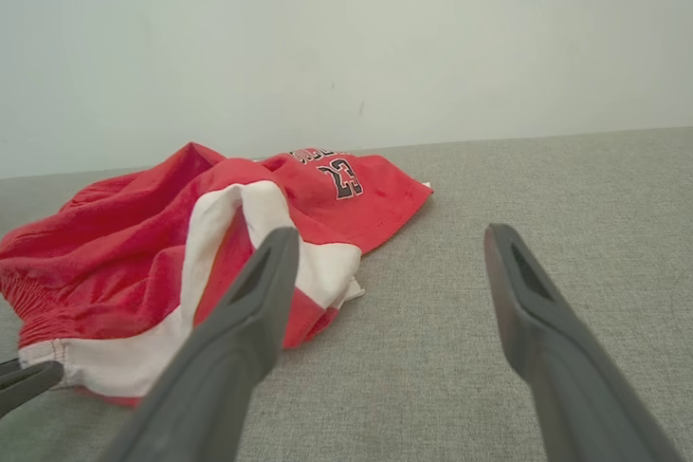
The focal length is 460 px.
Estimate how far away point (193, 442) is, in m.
0.064
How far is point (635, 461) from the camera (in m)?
0.061
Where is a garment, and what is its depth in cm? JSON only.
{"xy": [115, 273], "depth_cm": 27.2}
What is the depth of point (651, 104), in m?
0.604
